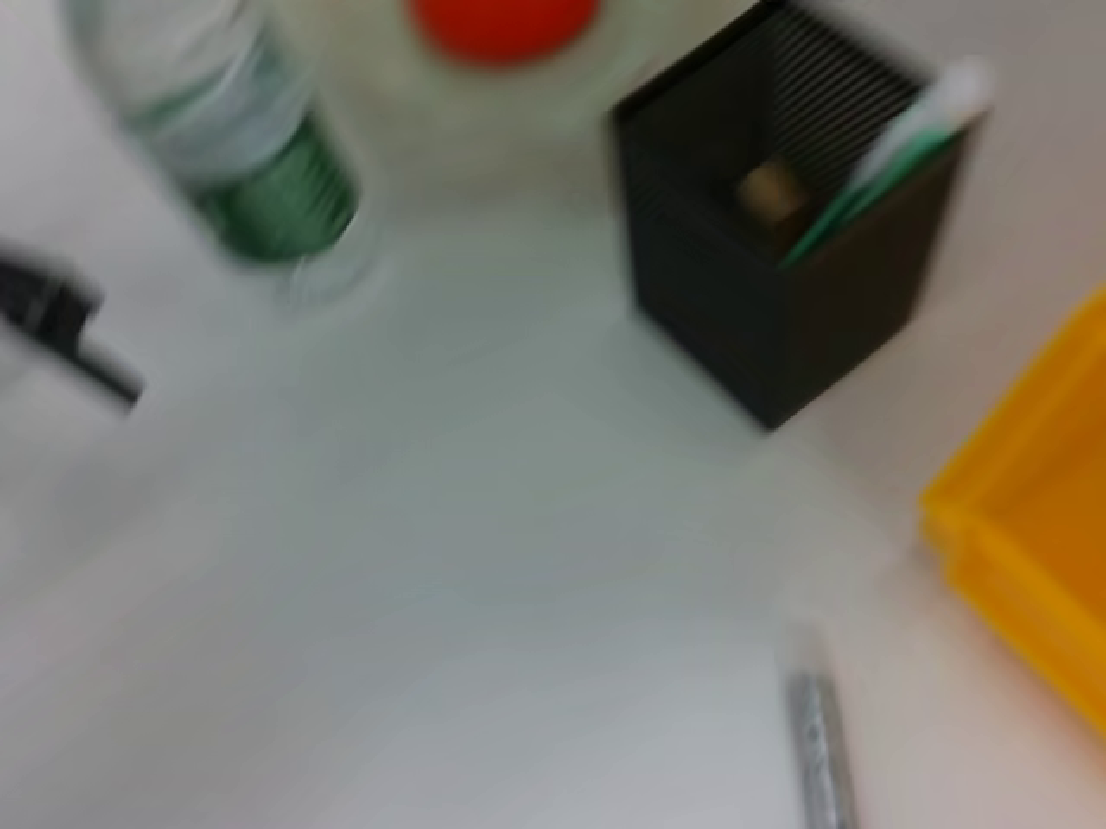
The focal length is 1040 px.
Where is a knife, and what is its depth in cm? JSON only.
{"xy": [821, 760], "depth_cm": 30.8}
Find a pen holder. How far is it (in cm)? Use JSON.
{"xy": [787, 223], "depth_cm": 36.1}
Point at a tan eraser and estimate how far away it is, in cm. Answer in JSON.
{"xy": [769, 192], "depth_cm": 36.4}
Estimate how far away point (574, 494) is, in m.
0.35
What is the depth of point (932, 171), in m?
0.28
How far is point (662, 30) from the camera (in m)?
0.43
